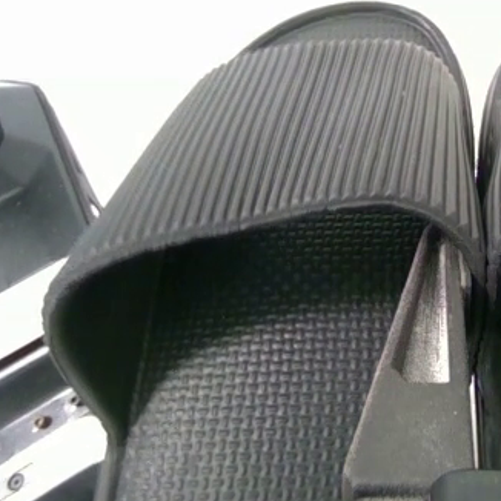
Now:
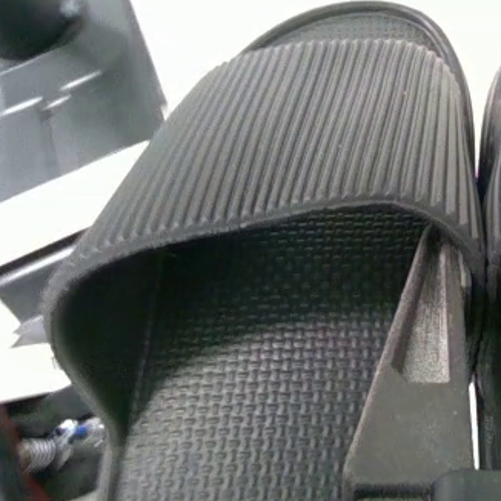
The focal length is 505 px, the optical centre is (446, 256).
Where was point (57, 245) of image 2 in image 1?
[3, 362]
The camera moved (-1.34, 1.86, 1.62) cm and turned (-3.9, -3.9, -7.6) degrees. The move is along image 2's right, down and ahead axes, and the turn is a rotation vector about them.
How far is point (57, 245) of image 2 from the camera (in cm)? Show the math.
In image 1: (3, 362)
Lens distortion: small
Corrected for the turn = (3, 362) rotated by (3.9, 3.9, 7.6) degrees = (56, 269)
Disparity in y = 269 − 245 = 24 px
Pixels from centre = 269 − 256 = 13 px
Depth = (focal length × move down − pixels from centre × move ahead) / disparity = (505 × 1.86 − 13 × 1.62) / 24 = (939.3 − 21.06) / 24 = 918.24 / 24 = 38.3 cm
